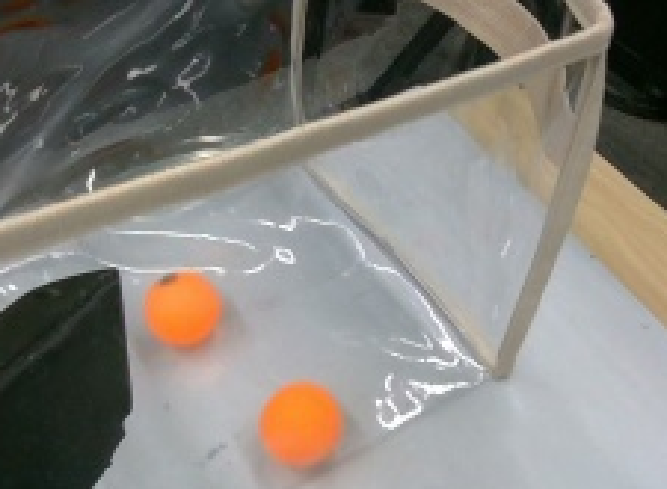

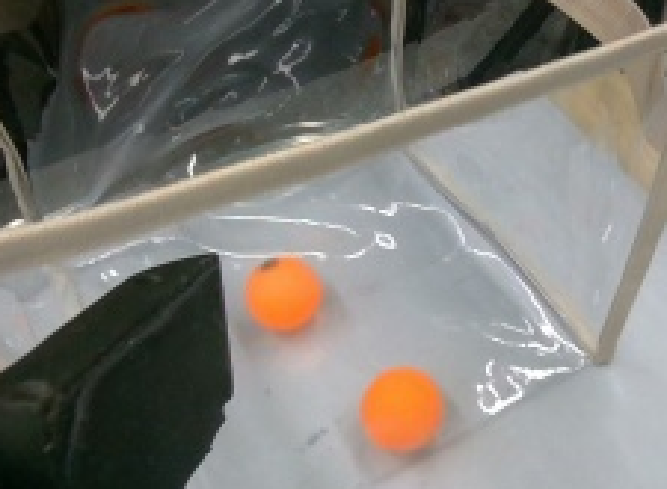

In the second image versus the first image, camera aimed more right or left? left
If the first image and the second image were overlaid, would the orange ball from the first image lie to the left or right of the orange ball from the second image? left
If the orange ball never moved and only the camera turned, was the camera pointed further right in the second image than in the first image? no
